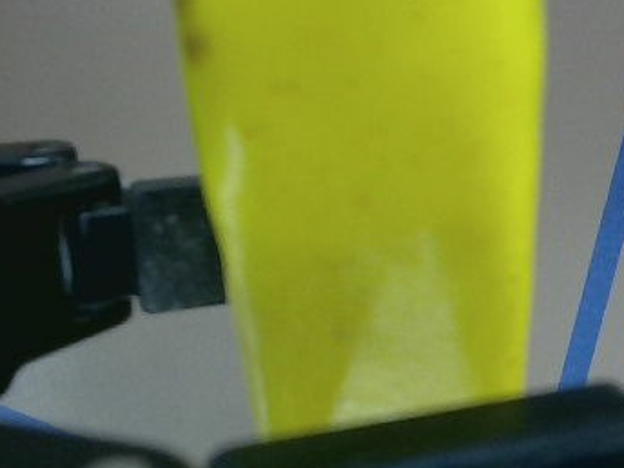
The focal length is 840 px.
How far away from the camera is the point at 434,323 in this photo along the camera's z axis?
4.22 inches

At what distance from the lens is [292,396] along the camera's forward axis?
114 mm

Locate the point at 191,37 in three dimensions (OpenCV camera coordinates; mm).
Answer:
(-14, -23, 98)

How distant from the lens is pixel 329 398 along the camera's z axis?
113mm

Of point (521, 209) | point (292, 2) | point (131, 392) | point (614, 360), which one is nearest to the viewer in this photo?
point (292, 2)

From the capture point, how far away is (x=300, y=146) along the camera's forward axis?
0.319 feet

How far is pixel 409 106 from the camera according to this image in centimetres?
9.5

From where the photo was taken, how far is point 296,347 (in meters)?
0.111

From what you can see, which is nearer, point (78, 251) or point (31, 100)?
point (78, 251)

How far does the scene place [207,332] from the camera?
411mm

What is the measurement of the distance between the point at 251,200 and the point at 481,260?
3.0cm

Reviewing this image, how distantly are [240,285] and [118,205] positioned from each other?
0.026m

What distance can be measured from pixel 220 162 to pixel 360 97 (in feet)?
0.063

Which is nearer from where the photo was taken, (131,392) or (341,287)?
(341,287)

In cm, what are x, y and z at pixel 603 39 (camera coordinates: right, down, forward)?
(10.5, -7.0, 29.7)

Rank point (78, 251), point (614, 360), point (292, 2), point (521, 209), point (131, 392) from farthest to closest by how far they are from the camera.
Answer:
point (131, 392) → point (614, 360) → point (521, 209) → point (78, 251) → point (292, 2)

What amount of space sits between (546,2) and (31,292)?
24.2 centimetres

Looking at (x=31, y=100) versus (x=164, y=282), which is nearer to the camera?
(x=164, y=282)

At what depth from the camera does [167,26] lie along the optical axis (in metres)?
0.370

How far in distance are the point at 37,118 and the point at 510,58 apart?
0.349 metres

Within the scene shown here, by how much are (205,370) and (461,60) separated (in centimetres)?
34.3

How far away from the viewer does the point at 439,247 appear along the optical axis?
10.3cm

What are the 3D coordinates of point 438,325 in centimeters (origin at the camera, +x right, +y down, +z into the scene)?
(1.6, 1.2, 10.7)
